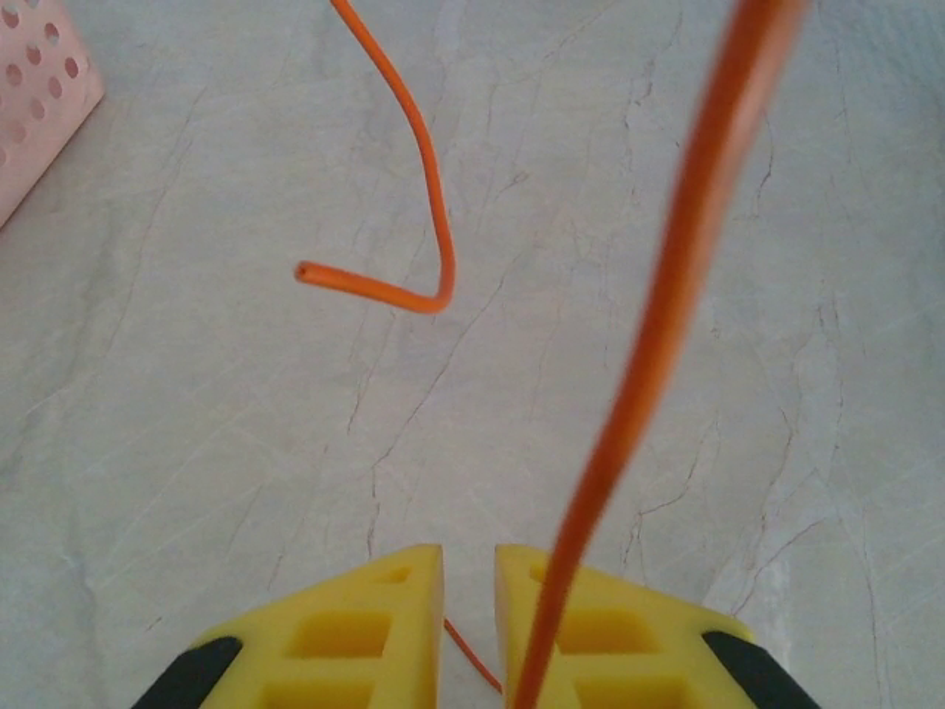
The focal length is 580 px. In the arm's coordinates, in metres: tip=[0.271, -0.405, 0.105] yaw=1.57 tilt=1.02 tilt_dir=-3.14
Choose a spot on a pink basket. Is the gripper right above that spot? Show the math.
Pink basket: pixel (50, 81)
Spot straight below the gripper: (469, 640)
Gap right in the picture ≈ -0.177 m
Gap up in the picture ≈ 0.214 m
Picture right, in the arm's axes = (cos(yaw), sin(yaw)) = (cos(1.57), sin(1.57)) = (0.001, 1.000)
Picture up, in the arm's axes = (-sin(yaw), cos(yaw)) = (-1.000, 0.001)
Move = gap right * picture right + gap up * picture up = -0.177 * (0.001, 1.000) + 0.214 * (-1.000, 0.001) = (-0.214, -0.177) m
Target = tip + move = (0.271, -0.405) + (-0.214, -0.177) = (0.057, -0.582) m
Length of the move = sqrt((-0.214)^2 + (-0.177)^2) = 0.278 m
Lined up (within 0.02 m)? 0.278 >= 0.02, so no
